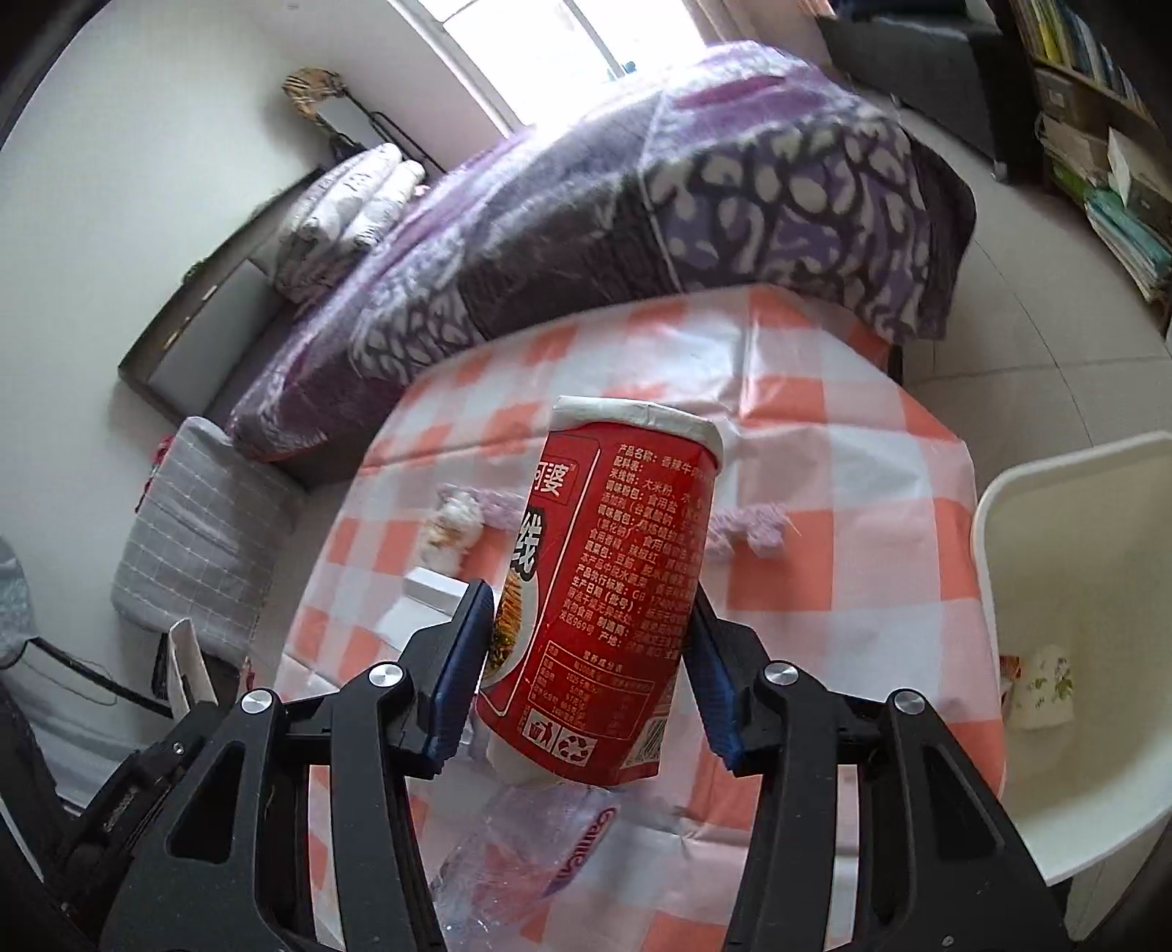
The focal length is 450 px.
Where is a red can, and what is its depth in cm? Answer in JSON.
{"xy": [604, 567], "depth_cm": 9.2}
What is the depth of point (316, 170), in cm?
163.7
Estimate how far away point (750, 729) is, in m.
0.065
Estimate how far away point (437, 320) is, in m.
0.557
